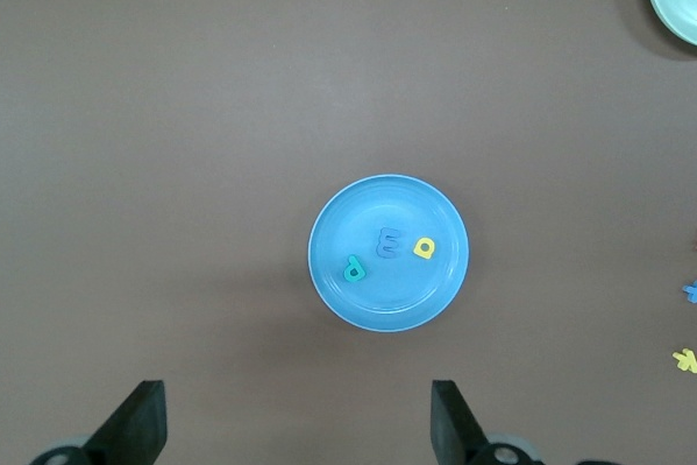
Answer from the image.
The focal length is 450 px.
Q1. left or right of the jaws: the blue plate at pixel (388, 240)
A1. right

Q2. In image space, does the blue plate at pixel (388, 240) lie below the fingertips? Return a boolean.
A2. false

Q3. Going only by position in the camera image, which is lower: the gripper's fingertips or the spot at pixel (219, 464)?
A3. the spot at pixel (219, 464)

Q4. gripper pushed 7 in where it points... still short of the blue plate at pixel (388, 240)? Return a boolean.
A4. true

